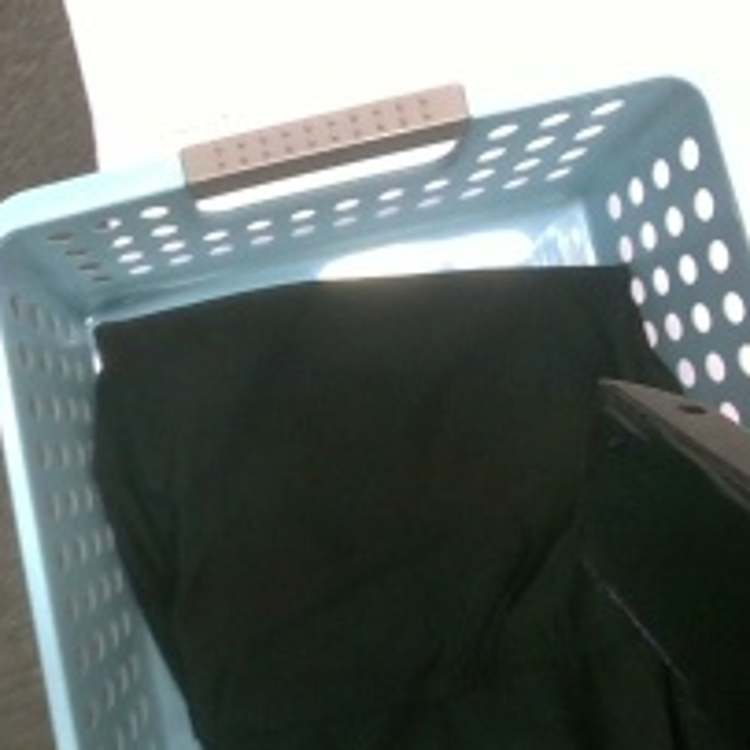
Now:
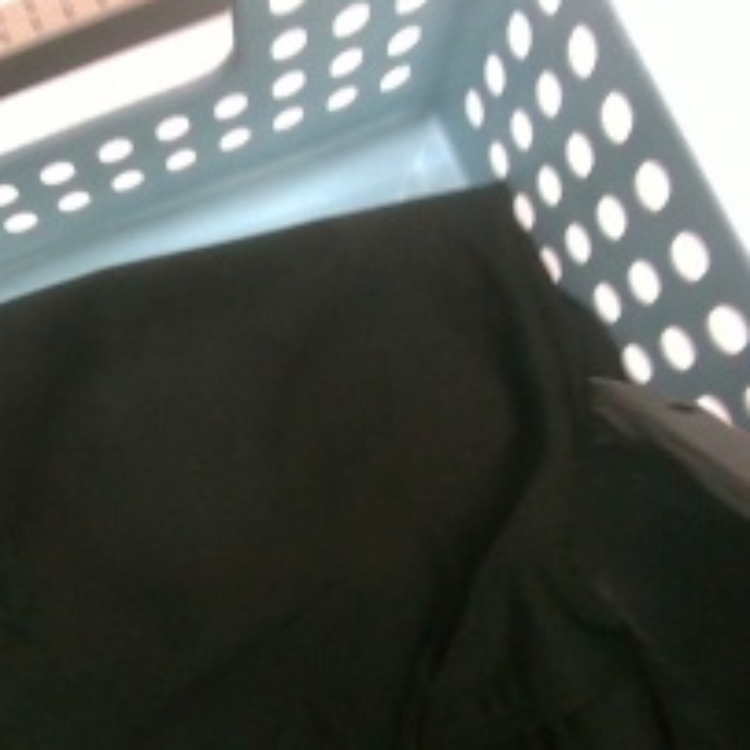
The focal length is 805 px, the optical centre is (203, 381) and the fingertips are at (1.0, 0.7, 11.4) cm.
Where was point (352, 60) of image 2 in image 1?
[532, 163]
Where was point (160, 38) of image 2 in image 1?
[410, 148]
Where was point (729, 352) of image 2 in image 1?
[748, 375]
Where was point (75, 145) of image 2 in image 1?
[322, 200]
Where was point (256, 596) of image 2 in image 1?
[393, 534]
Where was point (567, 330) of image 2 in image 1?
[648, 373]
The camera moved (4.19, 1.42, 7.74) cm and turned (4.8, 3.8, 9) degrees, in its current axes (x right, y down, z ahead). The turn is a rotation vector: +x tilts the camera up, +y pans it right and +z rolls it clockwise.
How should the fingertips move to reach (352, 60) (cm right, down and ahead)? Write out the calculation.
In image 1: (532, 163)
Lens distortion: small
With the camera's turn undone = (532, 163) rotated by (-4.8, -3.8, -9) degrees = (434, 196)
Shift in y = 196 − 60 = 136 px
Pixels from centre = 196 − 381 = -185 px
Depth = (focal length × move down − pixels from centre × move ahead) / shift = (805 × 1.42 − (-185) × 7.74) / 136 = (1143.1 − (-1431.9)) / 136 = 2575 / 136 = 18.9 cm
Right of the camera = (x − centre x) × depth / focal length = (352 − 203) × 18.9 / 805 = 3.5 cm
Down from the camera = (y − centre y) × depth / focal length = (60 − 381) × 18.9 / 805 = -7.5 cm
From the fingertips = (right, down, depth) − fingertips = (3.5, -7.5, 18.9) − (1.0, 0.7, 11.4) = (2.5, -8.2, 7.5) cm
Is that point where the fingertips would close? no
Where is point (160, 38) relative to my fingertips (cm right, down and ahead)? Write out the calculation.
In image 1: (410, 148)
Lens distortion: small
With the camera's turn undone = (410, 148) rotated by (-4.8, -3.8, -9) degrees = (318, 198)
Shift in y = 198 − 38 = 160 px
Pixels from centre = 198 − 381 = -183 px
Depth = (focal length × move down − pixels from centre × move ahead) / shift = (805 × 1.42 − (-183) × 7.74) / 160 = (1143.1 − (-1416.42)) / 160 = 2559.52 / 160 = 16.0 cm
Right of the camera = (x − centre x) × depth / focal length = (160 − 203) × 16.0 / 805 = -0.9 cm
Down from the camera = (y − centre y) × depth / focal length = (38 − 381) × 16.0 / 805 = -6.8 cm
From the fingertips = (right, down, depth) − fingertips = (-0.9, -6.8, 16.0) − (1.0, 0.7, 11.4) = (-1.9, -7.5, 4.6) cm
Is that point where the fingertips would close? no
